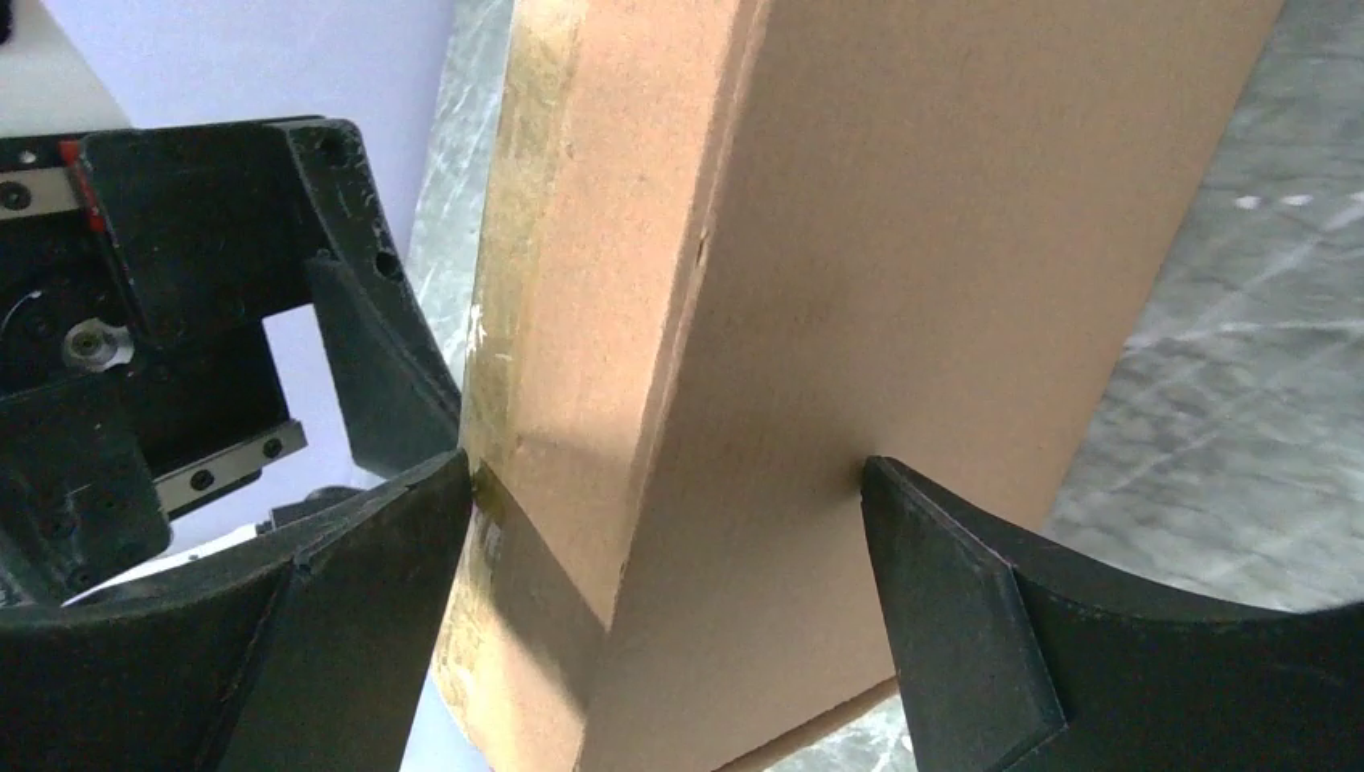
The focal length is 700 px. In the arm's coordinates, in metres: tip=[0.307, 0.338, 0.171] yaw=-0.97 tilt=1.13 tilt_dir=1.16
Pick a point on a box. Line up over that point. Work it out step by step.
Box: at (840, 200)
Where the gripper would land: (667, 470)
Gap right in the image ≈ 0.050 m
Gap up in the image ≈ 0.047 m
Image right, in the arm's axes = (cos(yaw), sin(yaw)) = (cos(-0.97), sin(-0.97)) = (0.565, -0.825)
Image up, in the arm's axes = (-sin(yaw), cos(yaw)) = (0.825, 0.565)
Move = gap right * image right + gap up * image up = 0.050 * (0.565, -0.825) + 0.047 * (0.825, 0.565) = (0.067, -0.015) m
Goal = tip + move = (0.307, 0.338) + (0.067, -0.015) = (0.374, 0.323) m
Distance to move = sqrt(0.067^2 + (-0.015)^2) = 0.069 m
Lined up already (within 0.02 m)? 0.069 >= 0.02, so no
